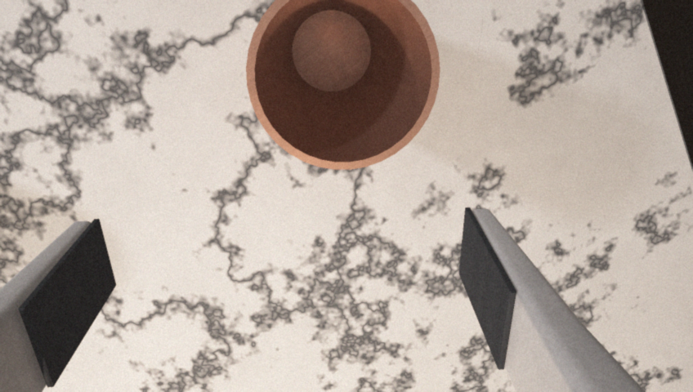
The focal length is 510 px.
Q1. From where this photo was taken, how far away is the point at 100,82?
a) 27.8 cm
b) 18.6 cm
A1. a

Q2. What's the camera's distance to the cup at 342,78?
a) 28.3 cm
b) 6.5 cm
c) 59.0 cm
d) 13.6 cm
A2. a

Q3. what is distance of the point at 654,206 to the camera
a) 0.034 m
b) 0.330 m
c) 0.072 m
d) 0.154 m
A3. b

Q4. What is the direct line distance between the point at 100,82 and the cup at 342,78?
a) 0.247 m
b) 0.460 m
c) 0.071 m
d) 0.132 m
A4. d

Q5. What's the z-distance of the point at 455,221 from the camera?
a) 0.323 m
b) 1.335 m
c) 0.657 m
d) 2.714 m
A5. a

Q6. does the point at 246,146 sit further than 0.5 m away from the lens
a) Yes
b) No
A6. b

